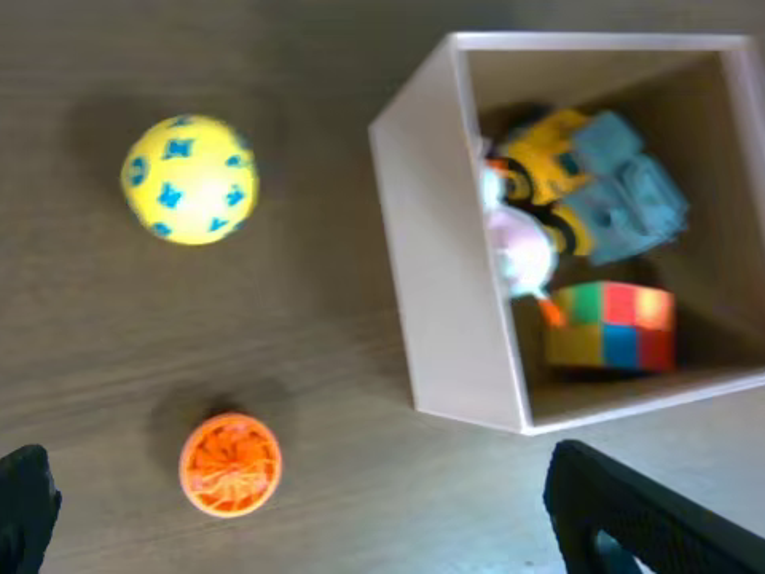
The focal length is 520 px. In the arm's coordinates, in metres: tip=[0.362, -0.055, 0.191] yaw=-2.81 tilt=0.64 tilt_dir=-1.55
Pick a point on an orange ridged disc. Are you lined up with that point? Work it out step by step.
Orange ridged disc: at (231, 461)
Where the gripper would land if lowered straight down: (223, 401)
Offset right in the image: about 0.004 m
Offset up in the image: about -0.029 m
Image right, in the arm's axes = (cos(yaw), sin(yaw)) = (cos(-2.81), sin(-2.81)) = (-0.946, -0.326)
Image up, in the arm's axes = (-sin(yaw), cos(yaw)) = (0.326, -0.946)
Move = offset right * image right + offset up * image up = 0.004 * (-0.946, -0.326) + (-0.029) * (0.326, -0.946) = (-0.013, 0.026) m
New position = tip + move = (0.362, -0.055) + (-0.013, 0.026) = (0.349, -0.029) m
Length of the move = sqrt((-0.013)^2 + 0.026^2) = 0.029 m
Lined up (within 0.02 m)? 0.029 >= 0.02, so no
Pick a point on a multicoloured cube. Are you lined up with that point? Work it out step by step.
Multicoloured cube: at (614, 335)
Where the gripper would land if lowered straight down: (223, 401)
Offset right in the image: about 0.221 m
Offset up in the image: about 0.038 m
Image right, in the arm's axes = (cos(yaw), sin(yaw)) = (cos(-2.81), sin(-2.81)) = (-0.946, -0.326)
Image up, in the arm's axes = (-sin(yaw), cos(yaw)) = (0.326, -0.946)
Move = offset right * image right + offset up * image up = 0.221 * (-0.946, -0.326) + 0.038 * (0.326, -0.946) = (-0.197, -0.108) m
New position = tip + move = (0.362, -0.055) + (-0.197, -0.108) = (0.165, -0.163) m
Length of the move = sqrt((-0.197)^2 + (-0.108)^2) = 0.225 m
Lined up (within 0.02 m)? 0.225 >= 0.02, so no
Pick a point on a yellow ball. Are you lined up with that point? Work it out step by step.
Yellow ball: at (188, 180)
Where the gripper would land if lowered straight down: (223, 401)
Offset right in the image: about -0.023 m
Offset up in the image: about 0.105 m
Image right, in the arm's axes = (cos(yaw), sin(yaw)) = (cos(-2.81), sin(-2.81)) = (-0.946, -0.326)
Image up, in the arm's axes = (-sin(yaw), cos(yaw)) = (0.326, -0.946)
Move = offset right * image right + offset up * image up = -0.023 * (-0.946, -0.326) + 0.105 * (0.326, -0.946) = (0.056, -0.092) m
New position = tip + move = (0.362, -0.055) + (0.056, -0.092) = (0.418, -0.147) m
Length of the move = sqrt(0.056^2 + (-0.092)^2) = 0.108 m
Lined up (within 0.02 m)? 0.108 >= 0.02, so no
